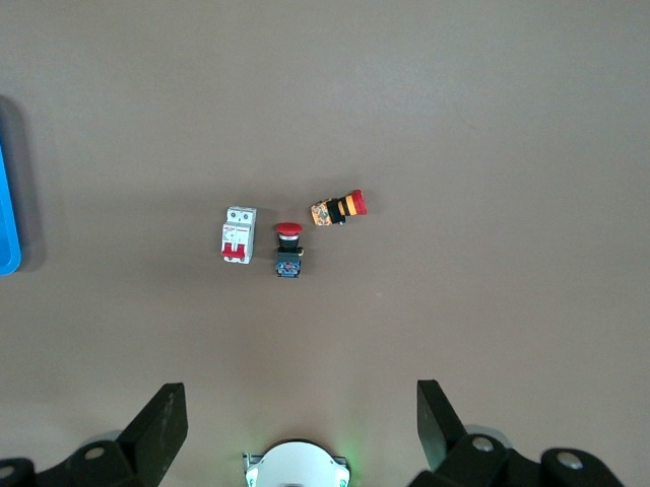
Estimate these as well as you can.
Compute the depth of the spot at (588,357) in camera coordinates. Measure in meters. 0.658m
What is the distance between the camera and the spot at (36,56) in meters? 0.534m
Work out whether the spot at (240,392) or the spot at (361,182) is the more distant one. the spot at (240,392)
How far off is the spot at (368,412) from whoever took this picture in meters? 0.691m
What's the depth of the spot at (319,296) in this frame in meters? 0.630m
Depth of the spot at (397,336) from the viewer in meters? 0.649m
